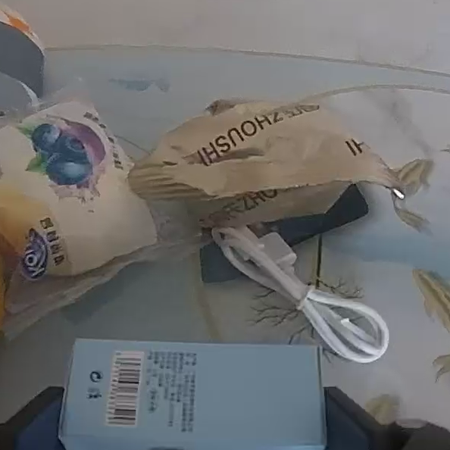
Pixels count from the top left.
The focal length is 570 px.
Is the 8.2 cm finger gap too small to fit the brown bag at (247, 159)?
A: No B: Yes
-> A
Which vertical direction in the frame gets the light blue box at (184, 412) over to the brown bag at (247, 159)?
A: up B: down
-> A
